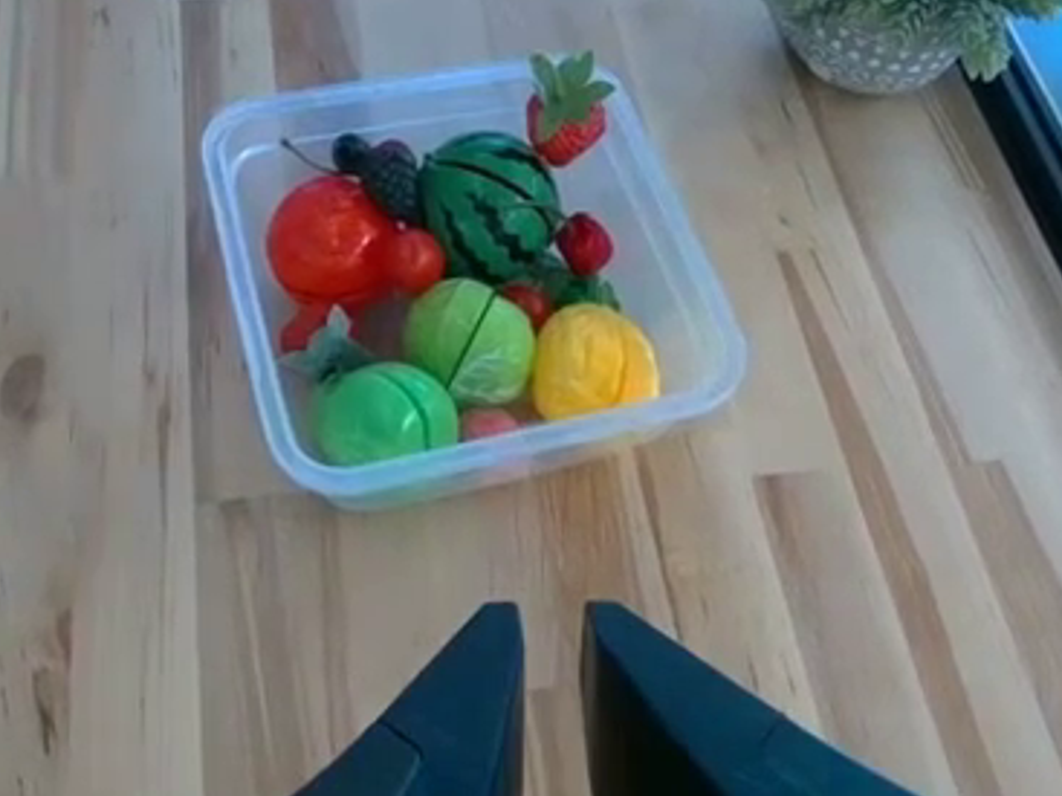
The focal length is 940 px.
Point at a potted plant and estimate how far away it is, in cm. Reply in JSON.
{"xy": [884, 15], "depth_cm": 43.6}
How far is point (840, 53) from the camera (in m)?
0.48
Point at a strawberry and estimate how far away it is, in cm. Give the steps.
Position in the image: (568, 99)
Opposite edges: (570, 56), (570, 163)
Apparent size = 163 − 56 = 107 px
Physical size ≈ 4.2 cm
Distance = focal length × physical size ÷ apparent size = 940 × 4.2 ÷ 107 = 36.9 cm
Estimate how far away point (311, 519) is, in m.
0.38
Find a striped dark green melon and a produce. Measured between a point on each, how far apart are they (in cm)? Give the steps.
Striped dark green melon: pixel (487, 183), depth ≈ 37.9 cm
Produce: pixel (594, 357), depth ≈ 37.3 cm
Gap in the image plane ≈ 8.3 cm
Depth gap = 37.9 − 37.3 = 0.6 cm
Straight-line distance = √(gap in the image plane² + depth gap²) = √(8.3² + 0.6²) = 8.3 cm
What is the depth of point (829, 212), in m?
0.48
